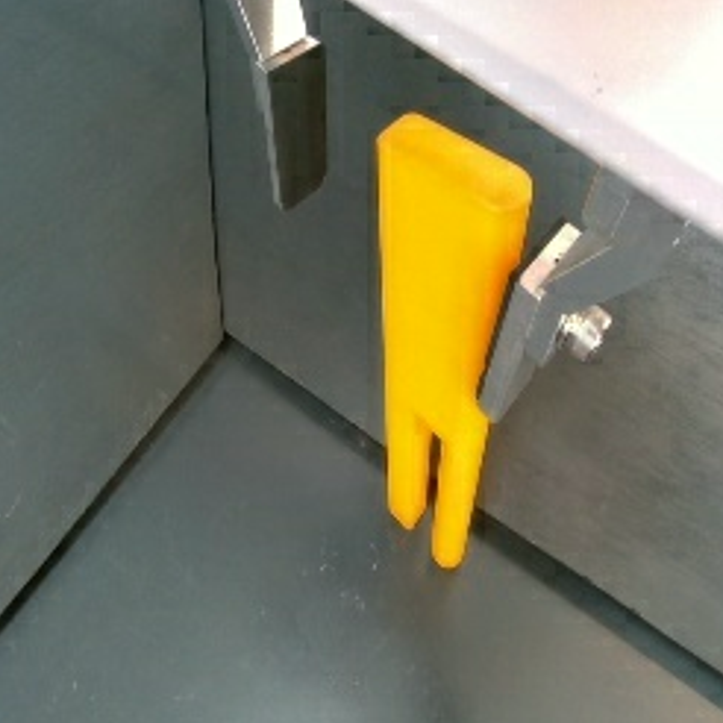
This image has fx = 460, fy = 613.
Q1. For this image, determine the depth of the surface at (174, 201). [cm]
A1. 26.5 centimeters.

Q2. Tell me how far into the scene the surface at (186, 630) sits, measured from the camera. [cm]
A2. 20.4 centimeters.

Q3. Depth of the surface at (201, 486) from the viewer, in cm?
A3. 23.9 centimeters.

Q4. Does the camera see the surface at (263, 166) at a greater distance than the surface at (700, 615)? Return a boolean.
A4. True

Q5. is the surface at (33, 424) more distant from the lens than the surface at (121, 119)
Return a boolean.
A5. False

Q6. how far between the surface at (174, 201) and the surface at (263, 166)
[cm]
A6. 5.3 centimeters.

